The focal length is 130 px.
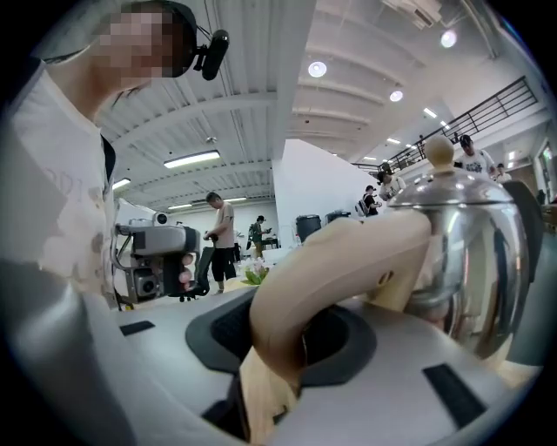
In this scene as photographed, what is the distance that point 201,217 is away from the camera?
16.605 ft

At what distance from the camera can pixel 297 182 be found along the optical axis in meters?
3.340

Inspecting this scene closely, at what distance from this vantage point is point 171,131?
1567mm

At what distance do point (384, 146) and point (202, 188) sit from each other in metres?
9.457

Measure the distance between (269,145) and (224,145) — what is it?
37.29 inches

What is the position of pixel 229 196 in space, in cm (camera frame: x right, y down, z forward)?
(-201.1, -101.5, 487.2)

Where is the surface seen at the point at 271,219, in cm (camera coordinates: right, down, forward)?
(-38.2, -10.8, 554.1)

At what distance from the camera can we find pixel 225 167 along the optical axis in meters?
3.184

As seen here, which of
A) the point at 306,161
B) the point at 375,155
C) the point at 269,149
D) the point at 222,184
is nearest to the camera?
the point at 269,149

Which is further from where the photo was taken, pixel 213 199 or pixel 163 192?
pixel 163 192

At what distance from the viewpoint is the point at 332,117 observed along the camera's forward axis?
15.692 feet

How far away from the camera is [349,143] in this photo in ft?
20.833

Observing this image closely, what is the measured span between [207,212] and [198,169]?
2482 mm

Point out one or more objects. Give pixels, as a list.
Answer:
- handle (347,262)

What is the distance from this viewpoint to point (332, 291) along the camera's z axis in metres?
0.071

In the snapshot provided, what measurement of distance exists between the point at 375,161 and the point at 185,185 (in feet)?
31.791

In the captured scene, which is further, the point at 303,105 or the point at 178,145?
the point at 303,105

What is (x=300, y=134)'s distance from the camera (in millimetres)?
5628
